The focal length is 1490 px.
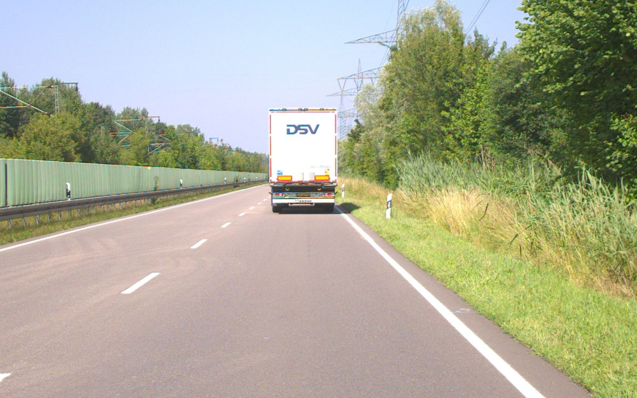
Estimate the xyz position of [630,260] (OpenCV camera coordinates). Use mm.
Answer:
(3996, 786, 19177)

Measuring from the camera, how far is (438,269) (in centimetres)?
2339

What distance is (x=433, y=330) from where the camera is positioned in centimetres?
1459

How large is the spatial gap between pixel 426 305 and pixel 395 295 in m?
1.44

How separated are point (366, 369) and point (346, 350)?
117cm

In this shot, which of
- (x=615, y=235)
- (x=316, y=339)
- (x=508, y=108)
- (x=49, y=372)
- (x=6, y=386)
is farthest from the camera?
(x=508, y=108)

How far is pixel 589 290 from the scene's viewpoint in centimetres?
1848

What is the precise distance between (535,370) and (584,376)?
598 millimetres

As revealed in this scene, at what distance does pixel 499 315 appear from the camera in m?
15.9

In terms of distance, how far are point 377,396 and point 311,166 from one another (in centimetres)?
4539

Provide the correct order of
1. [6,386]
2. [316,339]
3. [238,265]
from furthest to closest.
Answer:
1. [238,265]
2. [316,339]
3. [6,386]

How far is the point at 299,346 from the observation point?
13.2m

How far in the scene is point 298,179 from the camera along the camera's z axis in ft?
181

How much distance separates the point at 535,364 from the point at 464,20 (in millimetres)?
59637

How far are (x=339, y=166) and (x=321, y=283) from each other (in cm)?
3485

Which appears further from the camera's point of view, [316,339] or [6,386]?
[316,339]

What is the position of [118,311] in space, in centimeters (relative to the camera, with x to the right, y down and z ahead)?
(-220, 123, 1637)

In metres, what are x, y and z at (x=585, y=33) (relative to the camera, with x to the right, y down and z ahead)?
(5.27, -3.25, 29.52)

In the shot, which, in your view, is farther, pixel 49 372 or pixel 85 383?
pixel 49 372

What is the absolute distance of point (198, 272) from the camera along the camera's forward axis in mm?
23005

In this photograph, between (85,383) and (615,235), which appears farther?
(615,235)

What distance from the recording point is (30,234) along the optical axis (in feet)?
116

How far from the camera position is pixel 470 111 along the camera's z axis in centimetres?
6804
